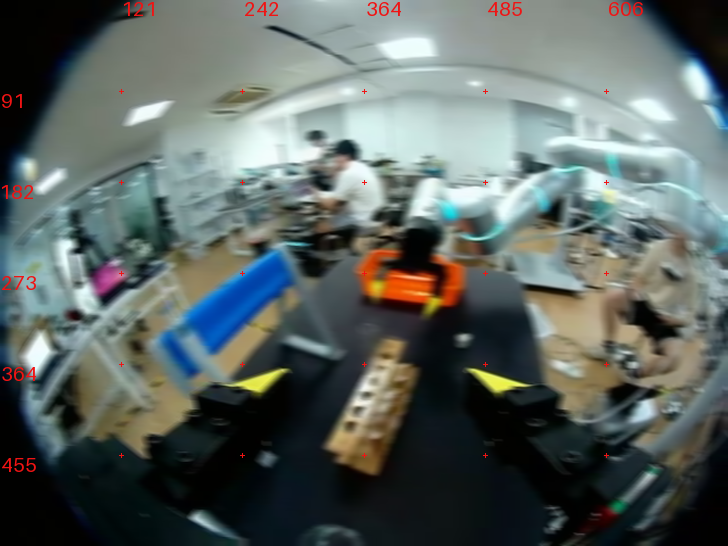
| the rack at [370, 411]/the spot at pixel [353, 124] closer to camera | The rack at [370, 411]. |
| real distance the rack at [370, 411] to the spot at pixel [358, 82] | 4.5 m. |
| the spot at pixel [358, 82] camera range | 3.0 m. |
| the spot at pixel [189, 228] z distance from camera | 3.4 m. |
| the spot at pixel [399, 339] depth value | 0.6 m. |
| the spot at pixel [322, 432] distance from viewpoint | 0.4 m. |
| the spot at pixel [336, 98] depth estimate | 4.0 m. |
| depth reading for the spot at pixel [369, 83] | 3.2 m. |
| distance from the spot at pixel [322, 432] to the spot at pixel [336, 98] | 5.6 m. |
